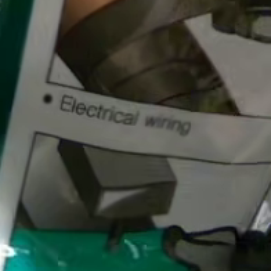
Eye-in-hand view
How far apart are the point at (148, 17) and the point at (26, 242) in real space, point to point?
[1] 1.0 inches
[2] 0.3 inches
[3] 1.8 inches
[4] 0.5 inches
[3]

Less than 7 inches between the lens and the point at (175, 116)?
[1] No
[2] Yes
[2]

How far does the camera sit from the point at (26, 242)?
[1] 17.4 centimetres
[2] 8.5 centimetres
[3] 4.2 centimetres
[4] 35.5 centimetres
[2]

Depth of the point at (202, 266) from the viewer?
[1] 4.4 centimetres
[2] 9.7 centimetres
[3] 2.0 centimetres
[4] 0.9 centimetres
[2]

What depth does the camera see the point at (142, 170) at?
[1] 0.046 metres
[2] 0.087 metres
[2]

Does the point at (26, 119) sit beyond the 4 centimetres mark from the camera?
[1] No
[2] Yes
[2]

